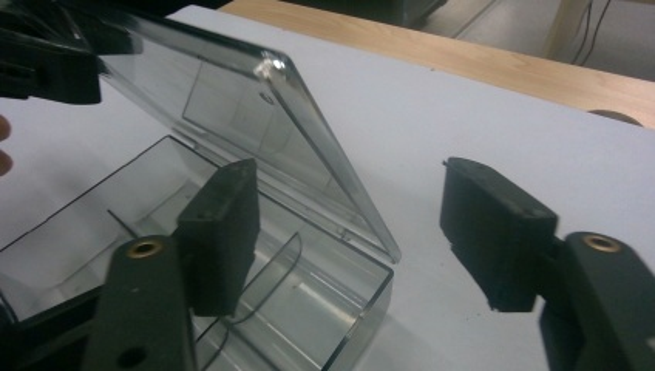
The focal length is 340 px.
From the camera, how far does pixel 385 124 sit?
28.2 cm

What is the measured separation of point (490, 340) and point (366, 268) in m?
0.075

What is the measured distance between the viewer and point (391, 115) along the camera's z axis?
0.950 feet

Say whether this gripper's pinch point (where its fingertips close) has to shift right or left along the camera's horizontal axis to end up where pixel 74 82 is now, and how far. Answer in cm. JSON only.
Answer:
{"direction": "left", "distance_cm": 12.0}

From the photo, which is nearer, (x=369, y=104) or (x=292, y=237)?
(x=292, y=237)

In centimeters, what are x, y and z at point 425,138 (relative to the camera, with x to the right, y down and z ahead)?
(7.8, -3.7, 26.6)

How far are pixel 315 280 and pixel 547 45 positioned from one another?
4.877 ft

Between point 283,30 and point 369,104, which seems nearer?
point 369,104

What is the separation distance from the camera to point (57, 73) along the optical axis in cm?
14.3

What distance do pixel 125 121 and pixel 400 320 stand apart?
1.022 ft

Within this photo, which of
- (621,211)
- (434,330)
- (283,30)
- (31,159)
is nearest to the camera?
(434,330)

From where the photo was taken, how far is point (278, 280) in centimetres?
19.9

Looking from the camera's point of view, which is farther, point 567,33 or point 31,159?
point 567,33

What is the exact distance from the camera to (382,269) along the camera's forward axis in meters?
0.149

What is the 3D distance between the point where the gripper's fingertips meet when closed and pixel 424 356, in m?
0.103

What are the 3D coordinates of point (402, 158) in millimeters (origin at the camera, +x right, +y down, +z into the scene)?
(57, -20, 255)

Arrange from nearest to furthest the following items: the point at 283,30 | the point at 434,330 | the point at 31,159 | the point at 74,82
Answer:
the point at 74,82, the point at 434,330, the point at 31,159, the point at 283,30

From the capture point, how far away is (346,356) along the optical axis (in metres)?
0.143

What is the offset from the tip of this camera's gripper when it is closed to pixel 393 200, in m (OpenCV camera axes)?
(0.037, 0.004, 0.118)

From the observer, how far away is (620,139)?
0.241m

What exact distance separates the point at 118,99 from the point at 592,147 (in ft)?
1.428

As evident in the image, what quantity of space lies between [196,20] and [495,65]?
0.394 meters

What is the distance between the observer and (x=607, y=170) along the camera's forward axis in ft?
0.739

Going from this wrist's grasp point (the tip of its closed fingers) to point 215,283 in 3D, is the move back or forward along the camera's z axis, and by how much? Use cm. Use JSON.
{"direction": "back", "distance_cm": 4.4}

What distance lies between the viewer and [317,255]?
200mm

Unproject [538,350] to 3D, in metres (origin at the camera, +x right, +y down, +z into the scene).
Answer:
(0.103, 0.080, 0.162)

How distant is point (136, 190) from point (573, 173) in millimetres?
298
